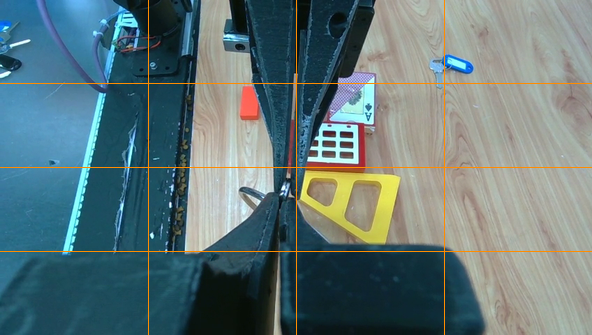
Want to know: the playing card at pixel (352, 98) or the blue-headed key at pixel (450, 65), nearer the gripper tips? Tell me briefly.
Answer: The playing card is the nearer one.
